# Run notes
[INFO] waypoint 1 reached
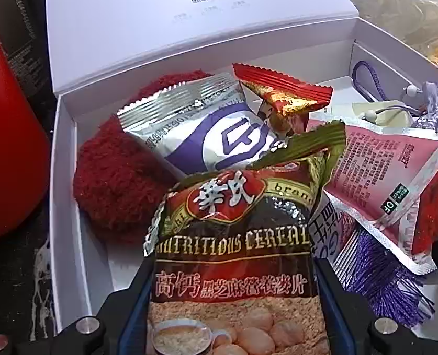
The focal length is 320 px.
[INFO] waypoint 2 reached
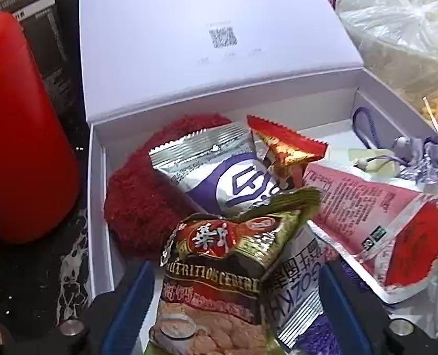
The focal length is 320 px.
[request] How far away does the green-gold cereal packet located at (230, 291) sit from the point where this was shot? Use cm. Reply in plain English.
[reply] It's 12.2 centimeters away.
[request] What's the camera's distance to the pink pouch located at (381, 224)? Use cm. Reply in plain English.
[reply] Looks like 16.6 centimeters.
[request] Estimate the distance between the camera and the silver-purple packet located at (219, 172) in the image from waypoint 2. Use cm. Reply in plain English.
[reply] The depth is 16.1 centimeters.
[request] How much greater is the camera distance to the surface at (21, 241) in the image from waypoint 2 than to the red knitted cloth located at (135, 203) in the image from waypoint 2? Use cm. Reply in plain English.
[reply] 3.4 centimeters more distance.
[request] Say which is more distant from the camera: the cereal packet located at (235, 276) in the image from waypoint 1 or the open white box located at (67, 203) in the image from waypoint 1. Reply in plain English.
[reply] The open white box is more distant.
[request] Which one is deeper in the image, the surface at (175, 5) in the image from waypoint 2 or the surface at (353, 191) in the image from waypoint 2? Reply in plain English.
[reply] The more distant is the surface at (175, 5) in the image from waypoint 2.
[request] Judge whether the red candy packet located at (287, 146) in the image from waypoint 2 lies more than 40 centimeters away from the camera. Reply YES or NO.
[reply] NO
